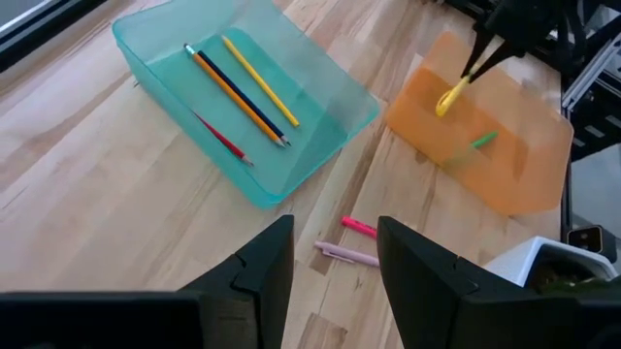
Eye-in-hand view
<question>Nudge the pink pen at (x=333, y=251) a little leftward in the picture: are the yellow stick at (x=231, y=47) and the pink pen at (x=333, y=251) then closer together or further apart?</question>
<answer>Closer together</answer>
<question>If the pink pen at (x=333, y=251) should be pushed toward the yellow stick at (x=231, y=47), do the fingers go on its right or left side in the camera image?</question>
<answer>Right</answer>
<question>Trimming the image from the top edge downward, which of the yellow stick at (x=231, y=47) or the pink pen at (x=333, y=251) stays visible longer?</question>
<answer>The pink pen</answer>
